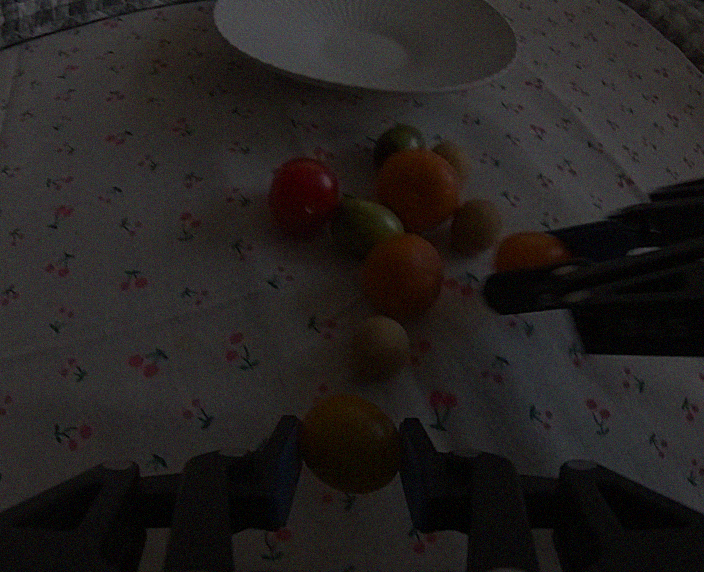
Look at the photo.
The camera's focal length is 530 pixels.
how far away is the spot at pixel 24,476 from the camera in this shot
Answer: Maybe 18.1 cm.
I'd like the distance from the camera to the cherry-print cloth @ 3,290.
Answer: That's 23.0 cm.
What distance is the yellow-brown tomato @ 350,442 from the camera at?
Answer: The depth is 13.8 cm.
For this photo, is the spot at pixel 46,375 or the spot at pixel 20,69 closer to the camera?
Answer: Should be the spot at pixel 46,375.
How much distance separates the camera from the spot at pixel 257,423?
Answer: 20.8 cm.
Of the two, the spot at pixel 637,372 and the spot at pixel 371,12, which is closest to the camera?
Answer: The spot at pixel 637,372 is closer.
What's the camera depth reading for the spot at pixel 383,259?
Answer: 23.0 cm.
